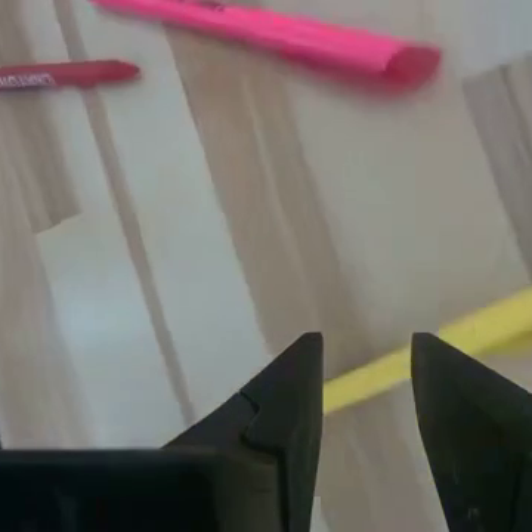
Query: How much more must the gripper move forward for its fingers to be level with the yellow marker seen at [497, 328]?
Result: About 2.8cm
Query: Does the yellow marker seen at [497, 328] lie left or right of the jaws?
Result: Right
